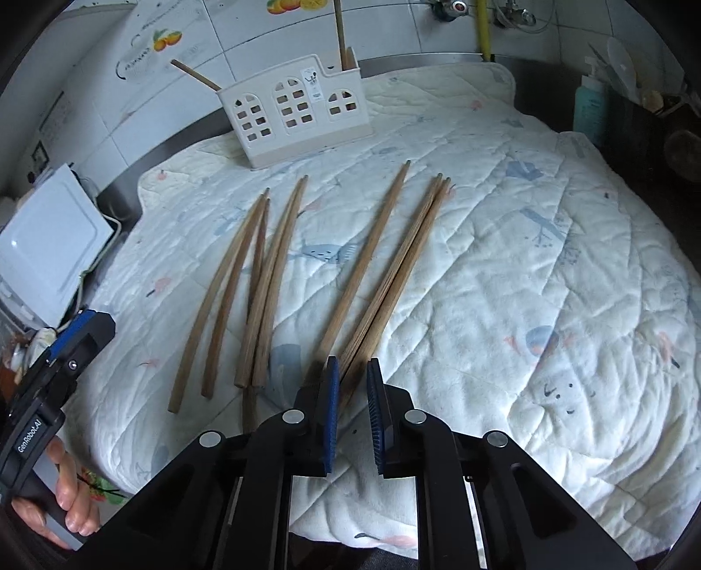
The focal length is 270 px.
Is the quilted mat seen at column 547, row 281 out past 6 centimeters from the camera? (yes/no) Yes
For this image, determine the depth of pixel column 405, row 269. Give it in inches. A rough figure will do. 6 inches
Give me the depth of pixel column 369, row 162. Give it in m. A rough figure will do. 0.27 meters
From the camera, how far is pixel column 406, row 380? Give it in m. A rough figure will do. 0.12 meters
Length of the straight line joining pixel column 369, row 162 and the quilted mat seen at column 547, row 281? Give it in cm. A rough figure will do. 22 centimeters
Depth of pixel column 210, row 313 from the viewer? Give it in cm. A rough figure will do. 19 centimeters
